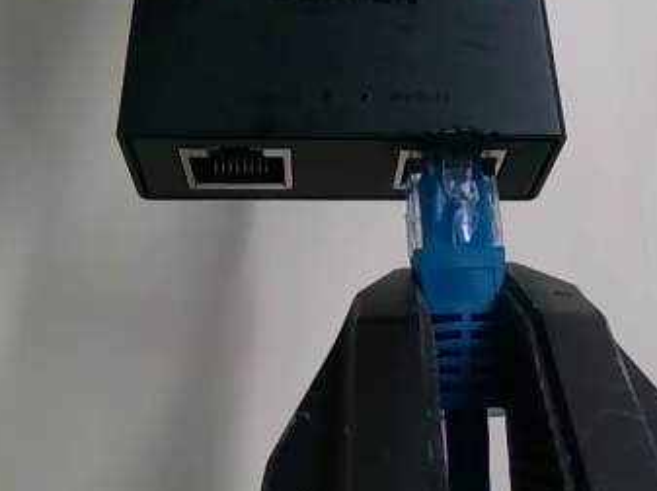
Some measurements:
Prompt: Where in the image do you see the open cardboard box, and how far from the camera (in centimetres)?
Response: I can't see the open cardboard box here.

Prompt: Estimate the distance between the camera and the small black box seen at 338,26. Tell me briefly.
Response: The depth is 11.0 centimeters.

